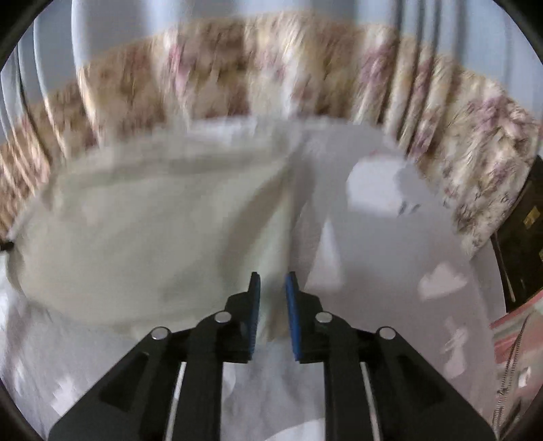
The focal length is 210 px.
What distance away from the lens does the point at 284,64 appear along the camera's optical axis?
346 mm

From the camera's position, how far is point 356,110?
41.2 cm

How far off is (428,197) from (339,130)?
0.217 meters

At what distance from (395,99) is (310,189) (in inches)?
13.92

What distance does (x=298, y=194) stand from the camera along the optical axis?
255mm

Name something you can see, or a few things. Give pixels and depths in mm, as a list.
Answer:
- gathered floral curtain [257, 68]: 389 mm

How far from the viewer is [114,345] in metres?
0.123

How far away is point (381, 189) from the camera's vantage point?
26.3cm

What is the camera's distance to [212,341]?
0.063 meters

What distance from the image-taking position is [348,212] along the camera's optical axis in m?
0.235

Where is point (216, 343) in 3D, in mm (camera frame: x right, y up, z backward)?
(-20, -43, -63)

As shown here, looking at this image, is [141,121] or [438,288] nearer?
[438,288]

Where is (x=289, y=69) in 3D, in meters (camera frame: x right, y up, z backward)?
(0.037, 0.319, -0.347)

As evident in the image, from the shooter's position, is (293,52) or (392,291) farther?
(293,52)

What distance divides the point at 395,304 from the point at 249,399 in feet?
0.501

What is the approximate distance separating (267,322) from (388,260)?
0.138 meters

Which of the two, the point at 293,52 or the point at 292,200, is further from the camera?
the point at 293,52

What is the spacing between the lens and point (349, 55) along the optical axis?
1.202 feet
